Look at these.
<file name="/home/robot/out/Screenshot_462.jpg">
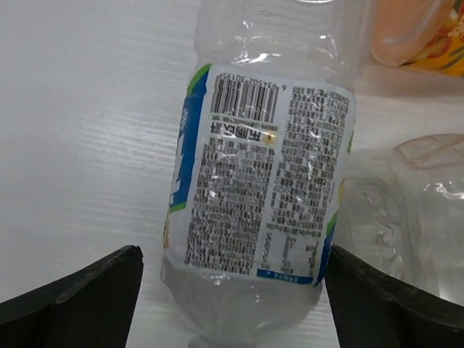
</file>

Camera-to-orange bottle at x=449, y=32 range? It's roughly 0.119 m from the lens.
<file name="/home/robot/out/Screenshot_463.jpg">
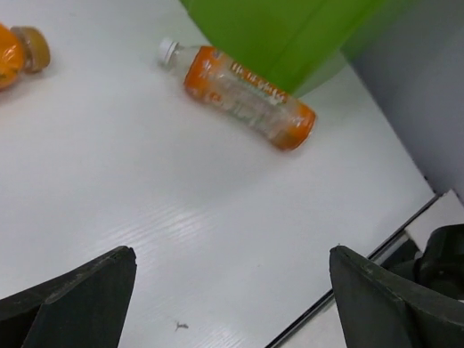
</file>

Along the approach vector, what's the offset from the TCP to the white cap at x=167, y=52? 0.337 m ahead.
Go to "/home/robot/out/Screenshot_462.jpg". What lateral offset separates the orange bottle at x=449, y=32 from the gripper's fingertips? Should be 0.076 m to the right.
